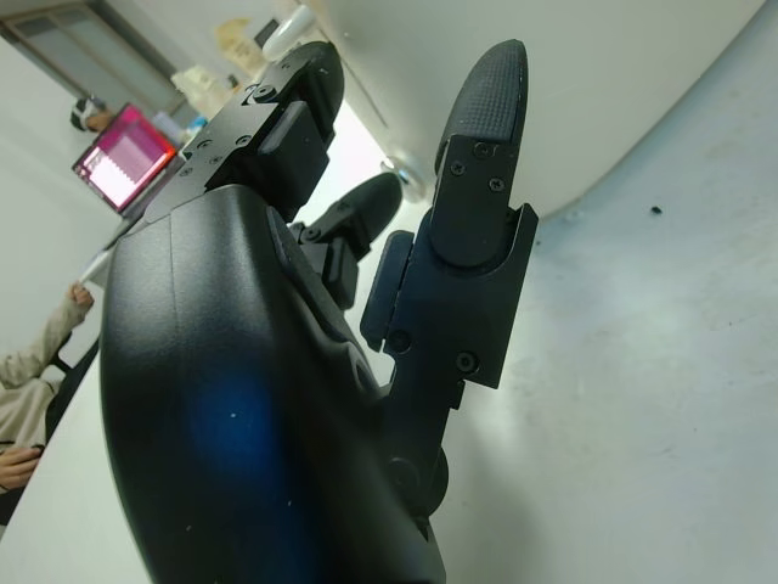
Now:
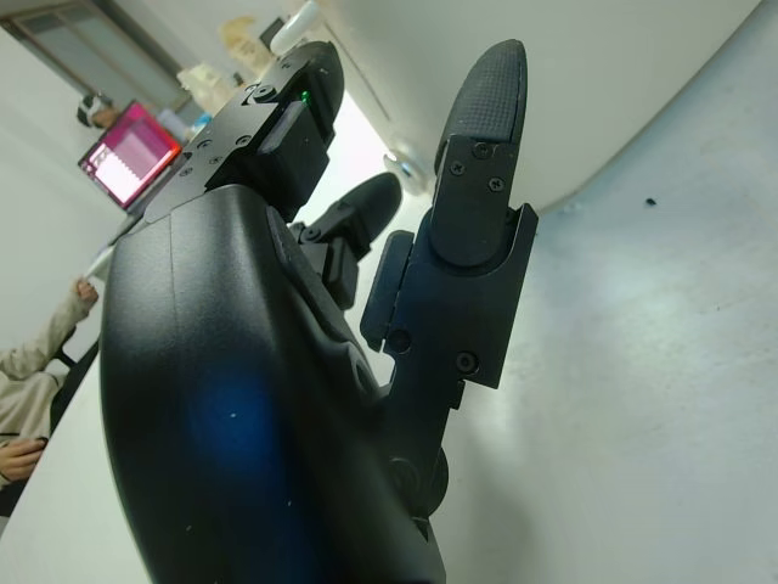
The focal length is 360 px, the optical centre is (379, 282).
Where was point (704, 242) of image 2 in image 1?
[712, 254]
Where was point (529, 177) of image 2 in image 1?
[530, 182]
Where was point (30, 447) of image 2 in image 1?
[26, 455]
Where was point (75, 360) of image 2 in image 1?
[71, 366]
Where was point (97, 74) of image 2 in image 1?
[91, 77]
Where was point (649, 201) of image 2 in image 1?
[655, 209]
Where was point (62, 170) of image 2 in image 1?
[57, 175]
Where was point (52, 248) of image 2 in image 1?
[47, 253]
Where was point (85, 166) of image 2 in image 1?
[79, 169]
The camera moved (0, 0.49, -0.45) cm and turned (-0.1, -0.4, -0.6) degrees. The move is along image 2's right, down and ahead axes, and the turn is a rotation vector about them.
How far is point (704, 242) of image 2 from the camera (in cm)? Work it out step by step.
Match in image 1: (712, 254)
Lens distortion: small
Without the rotation = (712, 254) rotated by (0.1, 0.4, 0.6) degrees = (717, 257)
Shift in y = 257 - 242 = 15 px
Pixels from centre = 257 - 282 = -25 px
Depth = (focal length × move down - pixels from centre × move ahead) / shift = (360 × 0.49 - (-25) × (-0.45)) / 15 = (176.4 - 11.25) / 15 = 165.15 / 15 = 11.0 cm
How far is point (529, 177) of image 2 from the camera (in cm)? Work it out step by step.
Match in image 1: (530, 182)
Lens distortion: small
Without the rotation = (530, 182) rotated by (0.1, 0.4, 0.6) degrees = (534, 183)
Shift in y = 183 - 177 = 6 px, too small to triangulate
Estimated depth ≈ 14.8 cm
